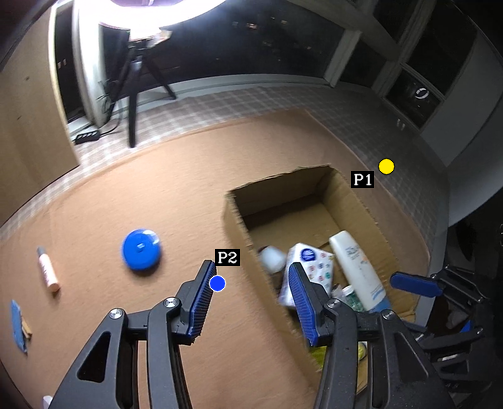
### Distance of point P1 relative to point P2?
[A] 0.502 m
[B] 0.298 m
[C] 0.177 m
A

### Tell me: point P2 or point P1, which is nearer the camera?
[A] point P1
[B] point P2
B

